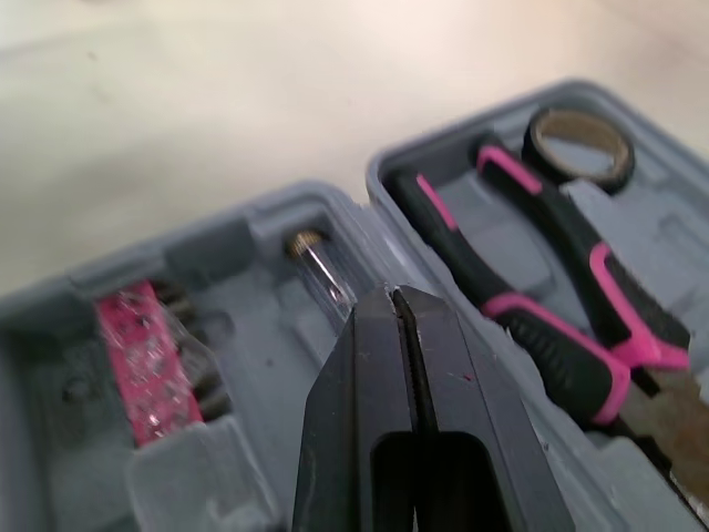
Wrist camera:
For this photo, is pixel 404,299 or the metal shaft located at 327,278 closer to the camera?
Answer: Pixel 404,299
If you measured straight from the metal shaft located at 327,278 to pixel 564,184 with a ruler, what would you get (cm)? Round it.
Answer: 10 centimeters
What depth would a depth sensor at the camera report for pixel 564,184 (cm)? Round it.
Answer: 17 centimeters
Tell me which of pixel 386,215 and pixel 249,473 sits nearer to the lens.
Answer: Pixel 249,473
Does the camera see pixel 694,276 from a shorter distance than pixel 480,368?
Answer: No
